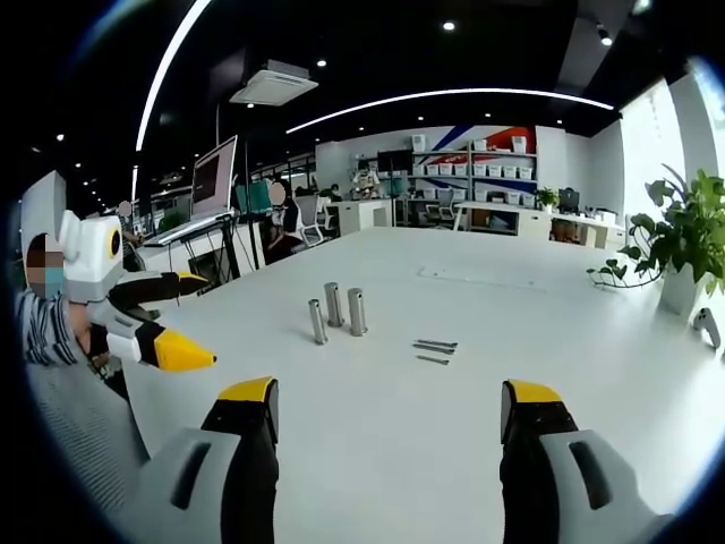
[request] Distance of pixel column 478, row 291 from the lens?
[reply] 0.44 m
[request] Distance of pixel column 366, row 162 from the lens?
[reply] 5.11 m
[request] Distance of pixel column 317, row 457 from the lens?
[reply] 0.15 m
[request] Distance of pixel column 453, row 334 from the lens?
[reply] 0.32 m
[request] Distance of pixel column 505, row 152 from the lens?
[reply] 4.00 m
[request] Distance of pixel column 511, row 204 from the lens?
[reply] 4.27 m
